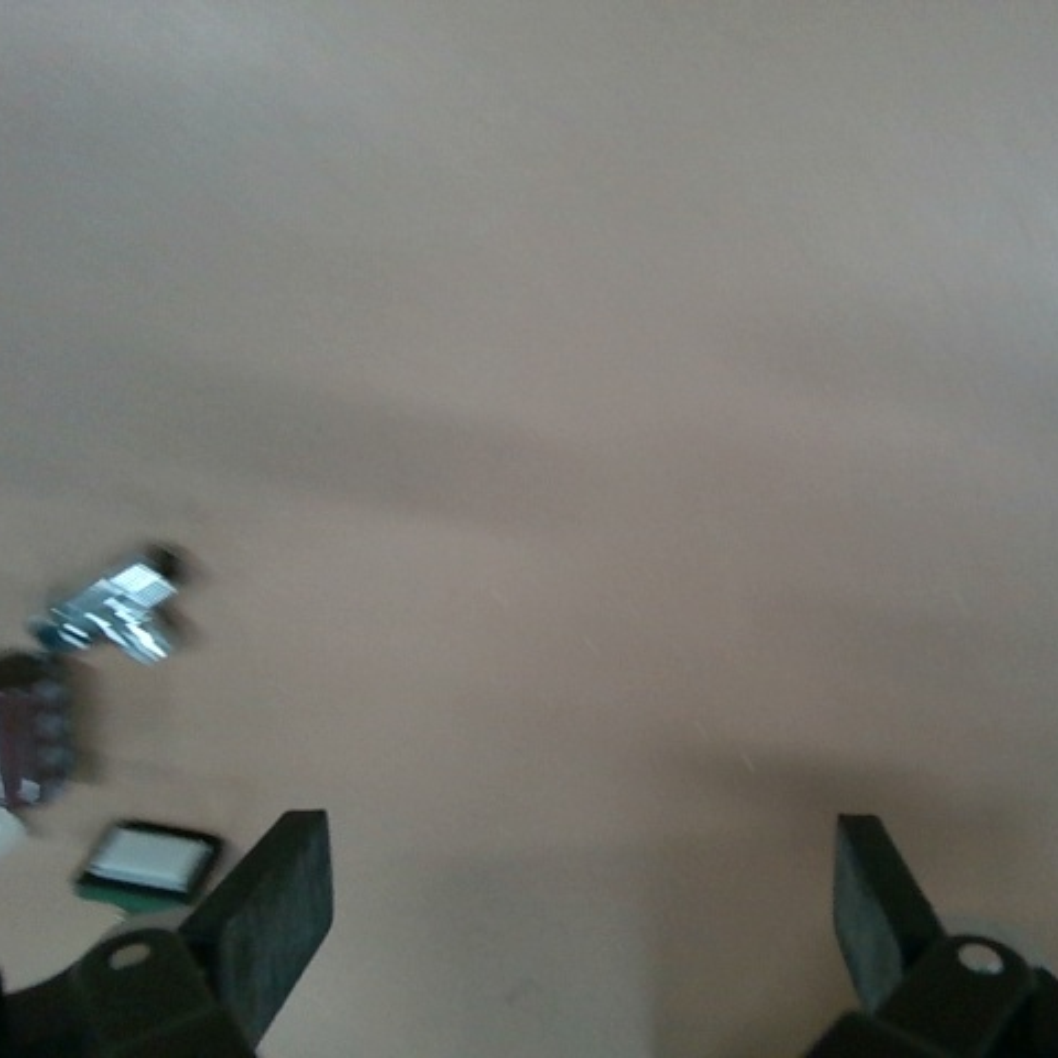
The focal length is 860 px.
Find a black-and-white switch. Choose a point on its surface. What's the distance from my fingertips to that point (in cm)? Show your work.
Where the fingertips would meet: pixel (581, 861), depth ≈ 16.4 cm
Black-and-white switch: pixel (146, 860), depth ≈ 37.2 cm
Forward = object depth − fingertip depth = 37.2 − 16.4 = 20.8 cm
Right of the fingertips ≈ -20.4 cm
Down from the fingertips ≈ 7.9 cm
Straight-line distance = √(forward² + right² + down²) = √(20.8² + (-20.4)² + 7.9²) = 30.2 cm
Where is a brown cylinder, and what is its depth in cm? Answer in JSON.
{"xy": [23, 730], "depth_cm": 34.2}
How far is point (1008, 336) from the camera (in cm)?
29.6
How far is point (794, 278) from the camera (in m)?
0.291
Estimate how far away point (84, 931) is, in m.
0.412
